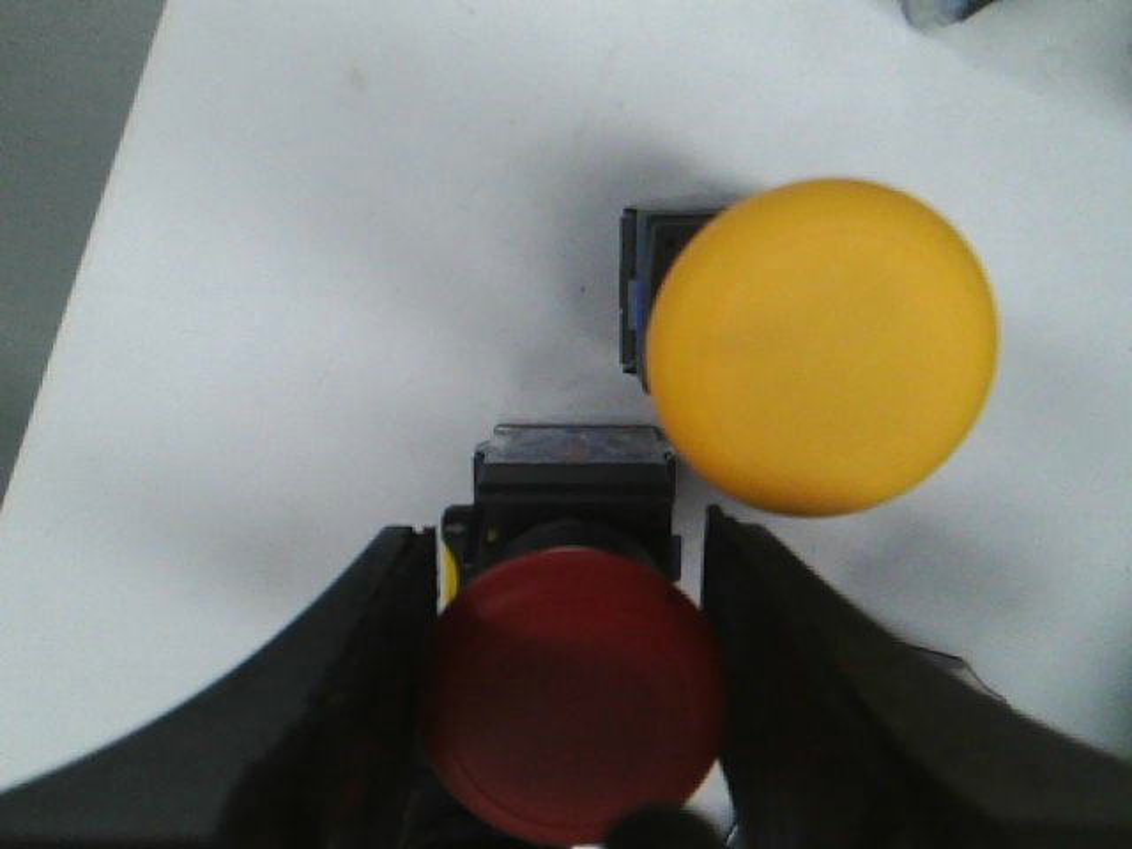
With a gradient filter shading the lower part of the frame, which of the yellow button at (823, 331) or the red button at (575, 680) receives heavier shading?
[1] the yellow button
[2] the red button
2
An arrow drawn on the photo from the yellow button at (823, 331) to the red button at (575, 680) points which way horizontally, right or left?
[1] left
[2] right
1
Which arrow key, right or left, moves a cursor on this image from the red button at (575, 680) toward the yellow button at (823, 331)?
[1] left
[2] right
2
